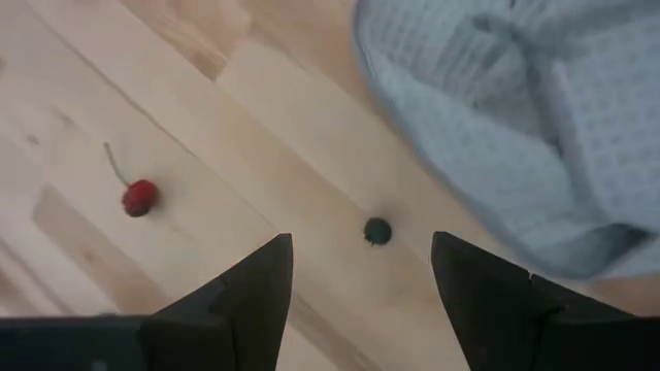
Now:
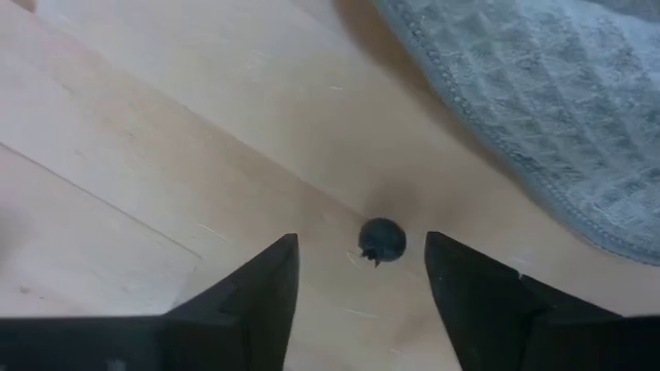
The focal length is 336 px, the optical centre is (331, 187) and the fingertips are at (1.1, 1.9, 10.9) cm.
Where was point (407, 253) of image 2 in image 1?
[393, 241]
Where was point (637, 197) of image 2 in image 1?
[542, 230]
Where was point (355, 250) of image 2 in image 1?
[360, 234]
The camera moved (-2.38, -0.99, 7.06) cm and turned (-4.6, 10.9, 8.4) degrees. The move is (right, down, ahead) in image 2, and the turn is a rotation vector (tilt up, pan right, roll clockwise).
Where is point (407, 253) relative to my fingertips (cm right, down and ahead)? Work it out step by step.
Same point in image 1: (393, 241)
Lens distortion: small
Without the rotation = (393, 241) rotated by (4.6, -10.9, -8.4) degrees = (333, 208)
Parallax in x = 333 - 407 = -74 px
Pixels from centre = 333 - 331 = 2 px
Depth = (focal length * move right - pixels from centre * move ahead) / parallax = (336 * (-2.38) - 2 * 7.06) / (-74) = (-799.68 - 14.12) / (-74) = -813.8 / (-74) = 11.0 cm
Right of the camera = (x - centre x) * depth / focal length = (407 - 331) * 11.0 / 336 = 2.5 cm
Down from the camera = (y - centre y) * depth / focal length = (253 - 187) * 11.0 / 336 = 2.2 cm
Offset = (right, down, depth) - fingertips = (2.5, 2.2, 11.0) - (1.1, 1.9, 10.9) = (1.4, 0.3, 0.1) cm
If I closed now, would that point be between the fingertips? yes
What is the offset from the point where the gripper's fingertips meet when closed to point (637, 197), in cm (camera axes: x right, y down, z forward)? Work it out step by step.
Same point in image 1: (542, 230)
Lens distortion: small
Without the rotation = (542, 230) rotated by (4.6, -10.9, -8.4) degrees = (463, 176)
Parallax in x = 463 - 637 = -174 px
Pixels from centre = 463 - 331 = 132 px
Depth = (focal length * move right - pixels from centre * move ahead) / parallax = (336 * (-2.38) - 132 * 7.06) / (-174) = (-799.68 - 931.92) / (-174) = -1731.6 / (-174) = 10.0 cm
Right of the camera = (x - centre x) * depth / focal length = (637 - 331) * 10.0 / 336 = 9.1 cm
Down from the camera = (y - centre y) * depth / focal length = (197 - 187) * 10.0 / 336 = 0.3 cm
Offset = (right, down, depth) - fingertips = (9.1, 0.3, 10.0) - (1.1, 1.9, 10.9) = (8.0, -1.6, -0.9) cm
If I closed now, would that point be between the fingertips? no
